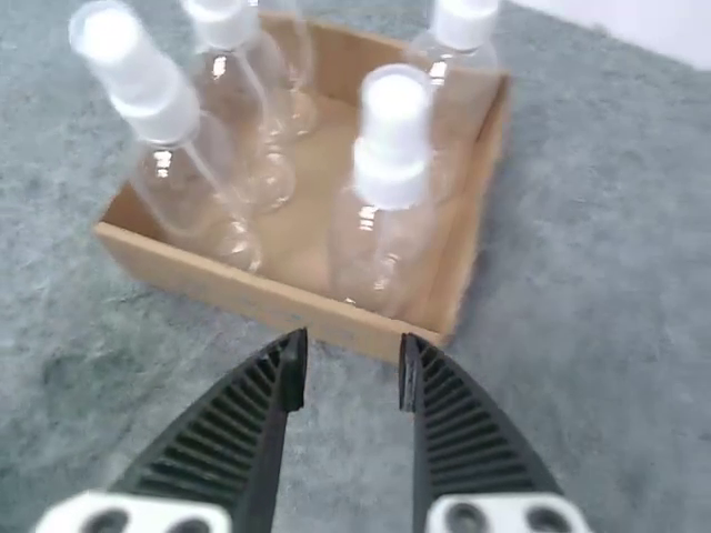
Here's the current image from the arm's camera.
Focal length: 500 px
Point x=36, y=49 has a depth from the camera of 14 inches.
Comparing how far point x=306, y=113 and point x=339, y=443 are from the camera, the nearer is point x=339, y=443.
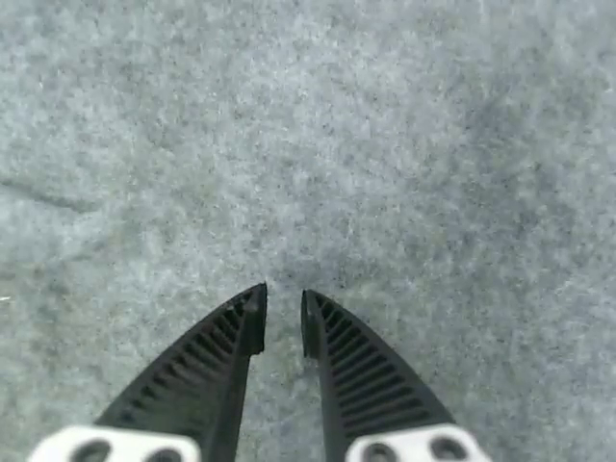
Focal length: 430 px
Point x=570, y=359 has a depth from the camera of 5 inches.
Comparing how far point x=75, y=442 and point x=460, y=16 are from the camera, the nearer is point x=75, y=442.
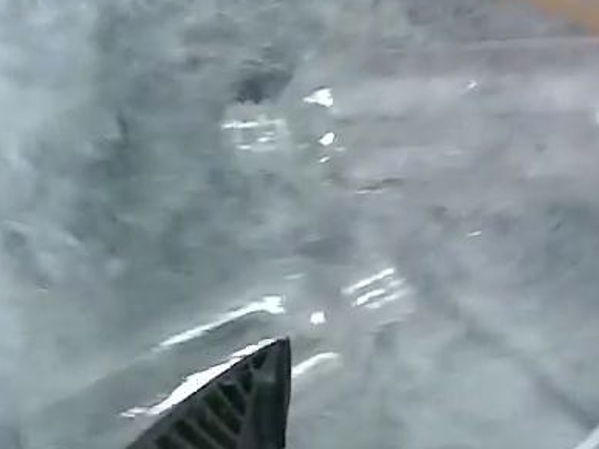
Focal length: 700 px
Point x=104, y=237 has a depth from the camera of 9 inches.
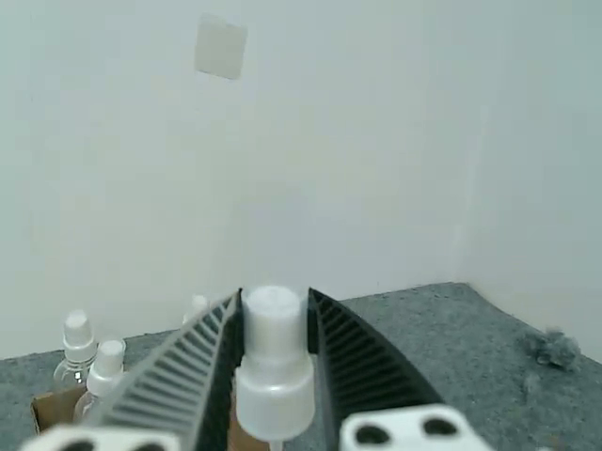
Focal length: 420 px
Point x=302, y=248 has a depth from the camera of 28 inches.
